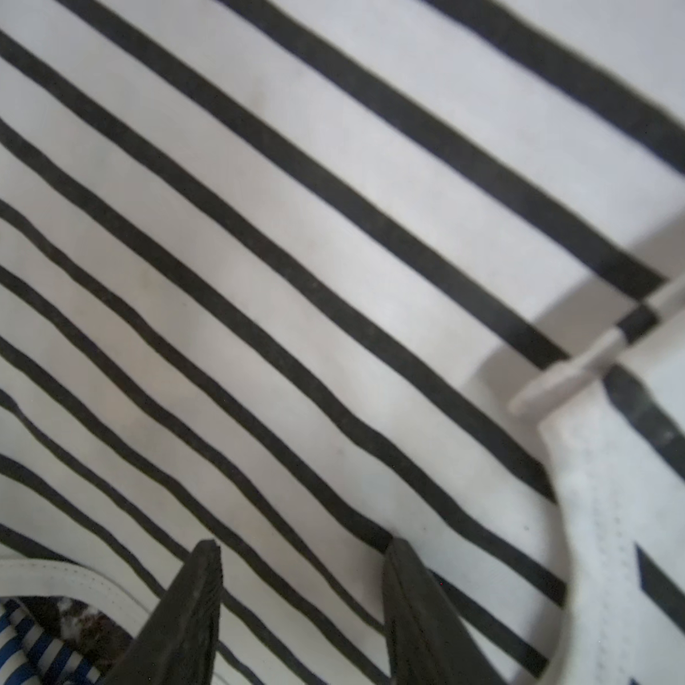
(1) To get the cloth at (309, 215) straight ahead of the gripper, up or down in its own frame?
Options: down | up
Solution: up
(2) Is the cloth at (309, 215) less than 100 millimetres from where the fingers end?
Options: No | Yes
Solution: Yes
